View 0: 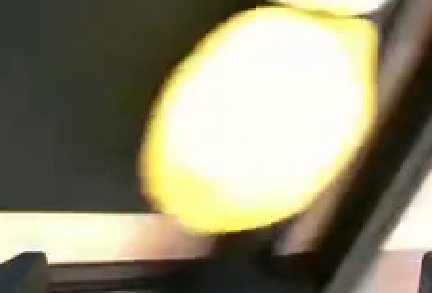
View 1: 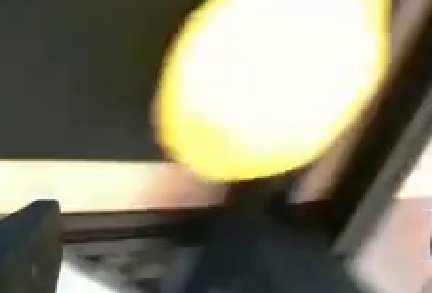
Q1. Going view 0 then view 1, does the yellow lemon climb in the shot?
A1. yes

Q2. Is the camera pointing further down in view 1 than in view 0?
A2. yes

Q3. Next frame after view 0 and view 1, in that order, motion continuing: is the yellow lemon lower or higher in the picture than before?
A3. higher

